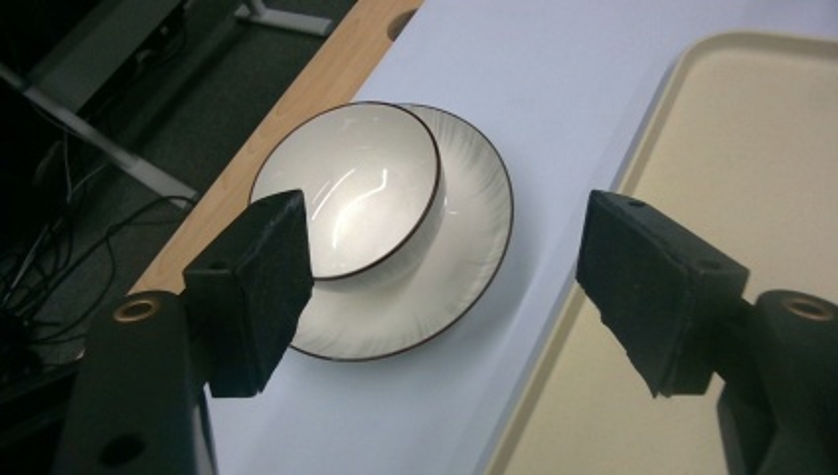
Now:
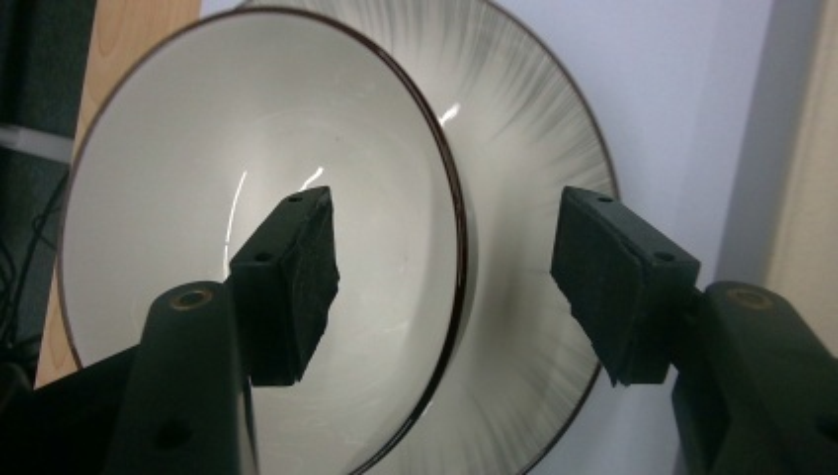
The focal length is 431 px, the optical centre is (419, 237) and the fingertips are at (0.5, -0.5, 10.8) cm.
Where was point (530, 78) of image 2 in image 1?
[492, 171]
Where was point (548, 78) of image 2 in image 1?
[499, 171]
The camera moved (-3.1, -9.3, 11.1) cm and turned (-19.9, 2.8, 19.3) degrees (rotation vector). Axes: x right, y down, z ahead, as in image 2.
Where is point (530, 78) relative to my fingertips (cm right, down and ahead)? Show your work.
Match in image 1: (492, 171)
Lens distortion: small
With the camera's turn undone = (492, 171) rotated by (19.9, -2.8, -19.3) degrees = (422, -15)
Disparity in x = 422 - 530 = -108 px
Pixels from centre = 422 - 419 = 3 px
Depth = (focal length * move right - pixels from centre * move ahead) / disparity = (431 * (-3.1) - 3 * 11.1) / (-108) = (-1336.1 - 33.3) / (-108) = -1369.4 / (-108) = 12.7 cm
Right of the camera = (x - centre x) * depth / focal length = (530 - 419) * 12.7 / 431 = 3.3 cm
Down from the camera = (y - centre y) * depth / focal length = (78 - 237) * 12.7 / 431 = -4.7 cm
From the fingertips = (right, down, depth) - fingertips = (3.3, -4.7, 12.7) - (0.5, -0.5, 10.8) = (2.8, -4.2, 1.9) cm
If I closed now, would that point be between the fingertips? no
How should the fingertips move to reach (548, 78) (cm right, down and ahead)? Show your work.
Match in image 1: (499, 171)
Lens distortion: small
With the camera's turn undone = (499, 171) rotated by (19.9, -2.8, -19.3) degrees = (430, -18)
Disparity in x = 430 - 548 = -118 px
Pixels from centre = 430 - 419 = 11 px
Depth = (focal length * move right - pixels from centre * move ahead) / disparity = (431 * (-3.1) - 11 * 11.1) / (-118) = (-1336.1 - 122.1) / (-118) = -1458.2 / (-118) = 12.4 cm
Right of the camera = (x - centre x) * depth / focal length = (548 - 419) * 12.4 / 431 = 3.7 cm
Down from the camera = (y - centre y) * depth / focal length = (78 - 237) * 12.4 / 431 = -4.6 cm
From the fingertips = (right, down, depth) - fingertips = (3.7, -4.6, 12.4) - (0.5, -0.5, 10.8) = (3.2, -4.1, 1.6) cm
If I closed now, would that point be between the fingertips? no
